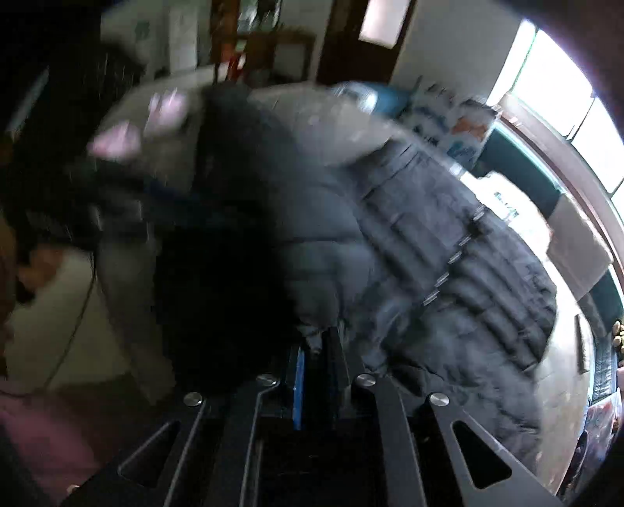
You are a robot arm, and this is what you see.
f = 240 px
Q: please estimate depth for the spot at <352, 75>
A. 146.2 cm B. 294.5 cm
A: A. 146.2 cm
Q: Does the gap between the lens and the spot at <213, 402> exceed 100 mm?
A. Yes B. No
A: B. No
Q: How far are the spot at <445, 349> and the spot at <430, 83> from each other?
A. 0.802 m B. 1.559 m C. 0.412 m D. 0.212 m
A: B. 1.559 m
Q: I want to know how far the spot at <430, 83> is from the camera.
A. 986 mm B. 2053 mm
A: A. 986 mm
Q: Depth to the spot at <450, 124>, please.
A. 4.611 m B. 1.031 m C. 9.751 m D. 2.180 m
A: B. 1.031 m
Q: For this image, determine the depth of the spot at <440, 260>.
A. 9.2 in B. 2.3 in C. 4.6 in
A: A. 9.2 in
